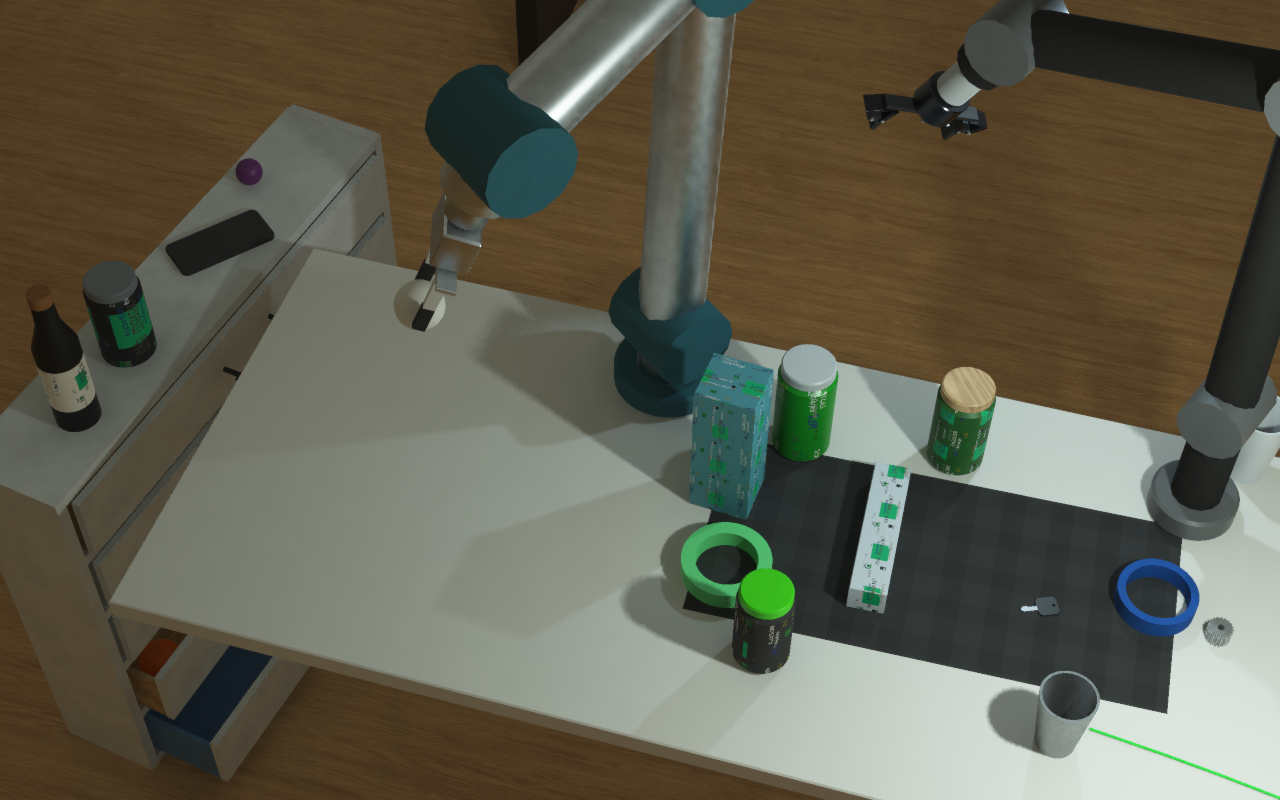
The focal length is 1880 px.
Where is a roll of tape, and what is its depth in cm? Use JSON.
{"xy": [1147, 620], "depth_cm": 218.3}
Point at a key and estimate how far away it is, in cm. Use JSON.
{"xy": [1044, 607], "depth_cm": 221.9}
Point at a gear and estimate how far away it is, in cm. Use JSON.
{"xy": [1219, 632], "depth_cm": 217.8}
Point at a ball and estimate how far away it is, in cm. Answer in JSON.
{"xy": [413, 302], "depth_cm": 204.5}
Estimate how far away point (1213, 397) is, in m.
2.139
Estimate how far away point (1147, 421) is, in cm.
336.3
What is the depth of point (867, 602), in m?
2.205
